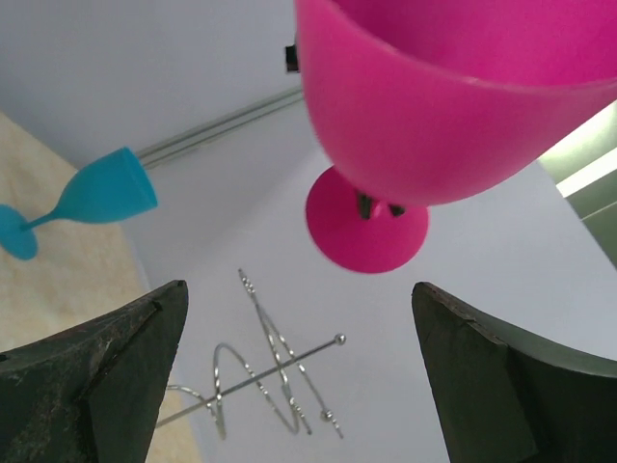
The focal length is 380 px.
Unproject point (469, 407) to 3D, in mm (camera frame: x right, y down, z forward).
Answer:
(42, 46, 99)

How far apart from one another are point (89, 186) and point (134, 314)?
0.392 metres

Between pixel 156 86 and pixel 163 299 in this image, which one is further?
pixel 156 86

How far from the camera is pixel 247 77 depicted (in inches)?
32.49

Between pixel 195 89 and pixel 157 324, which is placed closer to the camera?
pixel 157 324

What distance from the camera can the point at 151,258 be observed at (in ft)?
2.726

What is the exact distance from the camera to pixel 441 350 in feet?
0.387

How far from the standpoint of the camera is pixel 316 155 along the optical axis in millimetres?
893

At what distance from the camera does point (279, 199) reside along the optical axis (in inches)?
34.03

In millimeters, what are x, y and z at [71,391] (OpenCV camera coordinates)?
(-48, 32, 76)

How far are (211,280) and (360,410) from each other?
15.88 inches

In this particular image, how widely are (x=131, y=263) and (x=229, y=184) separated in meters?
0.274

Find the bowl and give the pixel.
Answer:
[433, 117]

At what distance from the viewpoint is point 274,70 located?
33.34 inches

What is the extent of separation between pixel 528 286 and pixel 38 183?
921mm

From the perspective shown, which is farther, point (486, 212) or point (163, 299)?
point (486, 212)

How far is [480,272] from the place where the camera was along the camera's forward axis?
808mm

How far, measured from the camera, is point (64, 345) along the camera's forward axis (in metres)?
0.082
